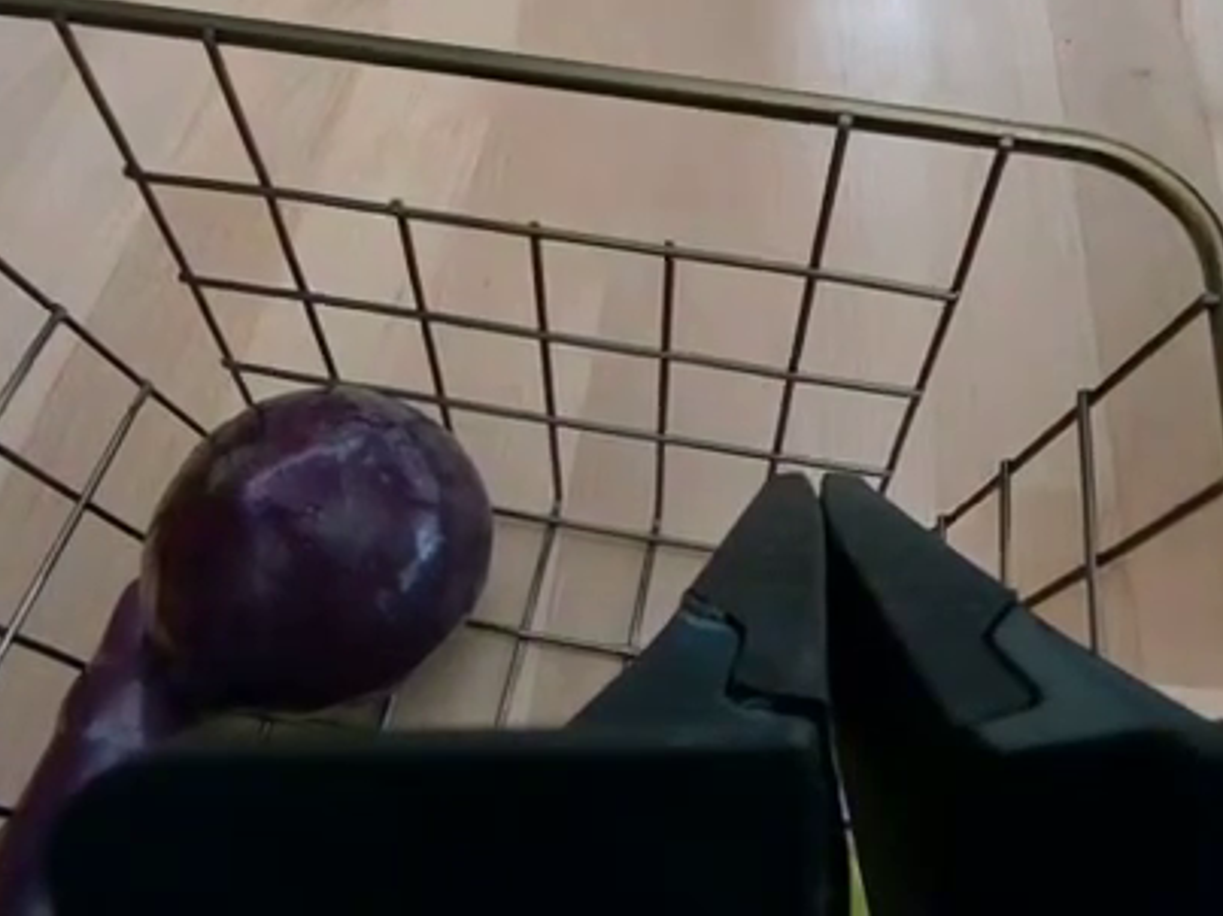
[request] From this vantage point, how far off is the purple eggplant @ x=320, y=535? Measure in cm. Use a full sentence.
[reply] From the viewpoint of this photo, the purple eggplant @ x=320, y=535 is 18.5 cm away.
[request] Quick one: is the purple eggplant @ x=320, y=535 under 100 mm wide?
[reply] Yes.
